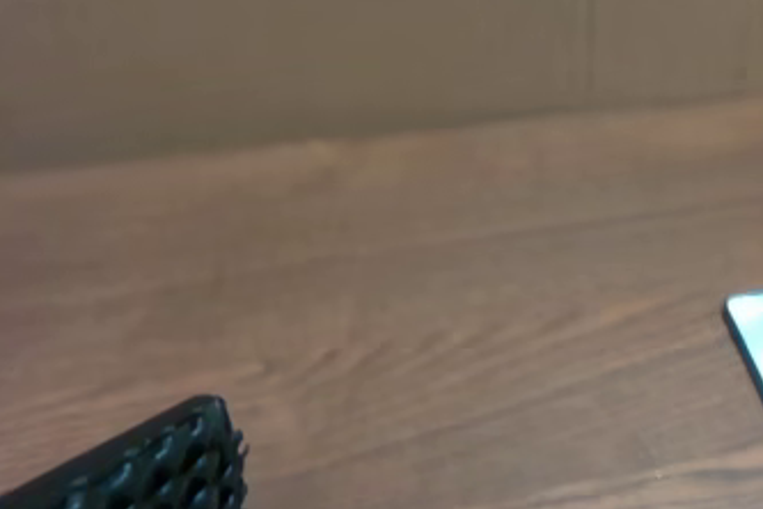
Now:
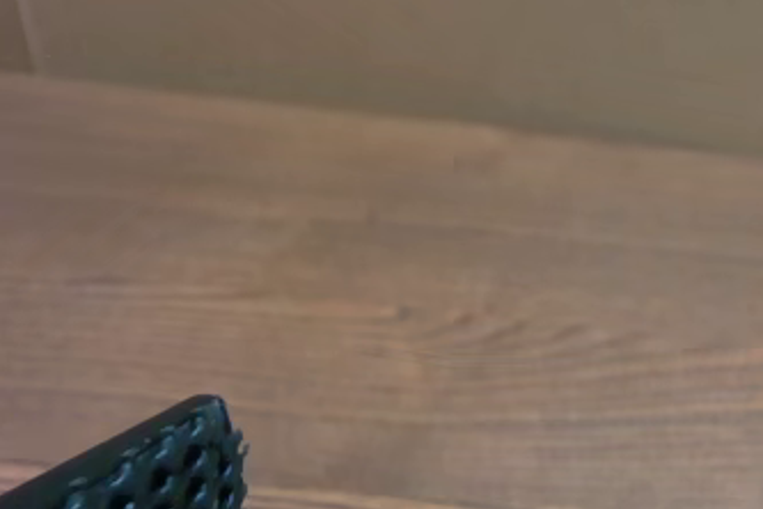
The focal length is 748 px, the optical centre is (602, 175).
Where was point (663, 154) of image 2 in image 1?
[496, 132]
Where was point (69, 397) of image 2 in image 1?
out of view
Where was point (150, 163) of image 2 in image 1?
out of view
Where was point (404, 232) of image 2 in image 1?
[254, 280]
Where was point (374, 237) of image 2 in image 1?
[225, 293]
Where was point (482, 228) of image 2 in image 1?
[331, 255]
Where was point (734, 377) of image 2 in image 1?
[584, 345]
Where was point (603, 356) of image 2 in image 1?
[465, 357]
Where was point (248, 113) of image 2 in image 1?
[63, 186]
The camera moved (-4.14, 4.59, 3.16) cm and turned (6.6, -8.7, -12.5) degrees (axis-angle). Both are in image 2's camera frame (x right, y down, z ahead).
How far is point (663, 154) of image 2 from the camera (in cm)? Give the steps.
Same point in image 1: (496, 132)
Lens distortion: small
Corrected for the turn = (496, 132) rotated by (-6.6, 8.7, 12.5) degrees = (612, 208)
Disparity in y = 208 - 154 = 54 px
Pixels from centre = 208 - 175 = 33 px
Depth = (focal length * move down - pixels from centre * move ahead) / disparity = (748 * 4.59 - 33 * 3.16) / 54 = (3433.32 - 104.28) / 54 = 3329.04 / 54 = 61.6 cm
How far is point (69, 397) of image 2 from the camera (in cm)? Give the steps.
Same point in image 1: out of view, so can't triangulate
Depth ≈ 32.4 cm
